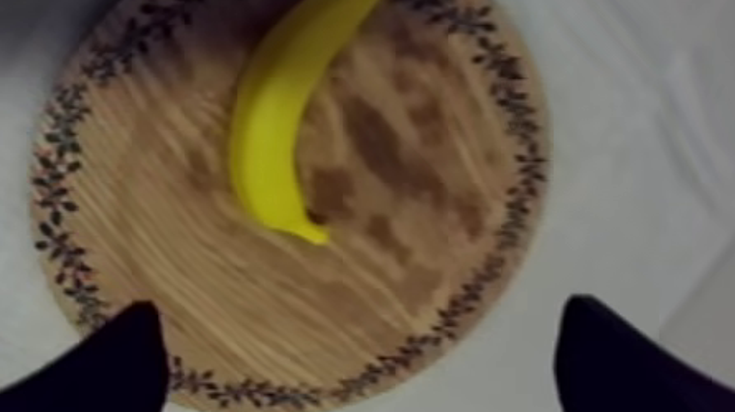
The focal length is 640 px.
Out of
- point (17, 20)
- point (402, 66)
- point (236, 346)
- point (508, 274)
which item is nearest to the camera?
point (17, 20)

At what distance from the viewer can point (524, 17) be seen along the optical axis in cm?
35.1

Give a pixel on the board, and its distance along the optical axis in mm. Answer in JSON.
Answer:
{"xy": [434, 196], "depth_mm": 380}

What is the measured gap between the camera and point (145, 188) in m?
0.318

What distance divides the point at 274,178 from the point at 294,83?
4.9cm

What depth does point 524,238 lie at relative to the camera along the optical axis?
1.336 feet

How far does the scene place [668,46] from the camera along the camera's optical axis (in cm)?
39.5

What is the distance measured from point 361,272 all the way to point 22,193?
20.2 centimetres

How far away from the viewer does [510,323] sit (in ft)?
1.503

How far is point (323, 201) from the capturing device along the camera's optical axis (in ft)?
1.173

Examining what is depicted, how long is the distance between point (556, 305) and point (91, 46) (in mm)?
367

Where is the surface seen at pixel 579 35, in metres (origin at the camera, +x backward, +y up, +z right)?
(-0.368, 0.104, 0.130)

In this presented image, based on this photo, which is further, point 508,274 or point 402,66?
point 508,274

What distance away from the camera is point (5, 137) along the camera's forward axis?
11.08 inches

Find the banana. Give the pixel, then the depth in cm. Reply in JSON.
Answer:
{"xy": [287, 104], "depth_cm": 28.8}

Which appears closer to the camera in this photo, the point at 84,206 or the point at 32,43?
the point at 32,43

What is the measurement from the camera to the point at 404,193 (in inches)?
14.68

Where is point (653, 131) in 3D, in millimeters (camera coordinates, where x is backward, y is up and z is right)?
(-425, 53, 205)

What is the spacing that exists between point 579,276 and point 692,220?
120 millimetres
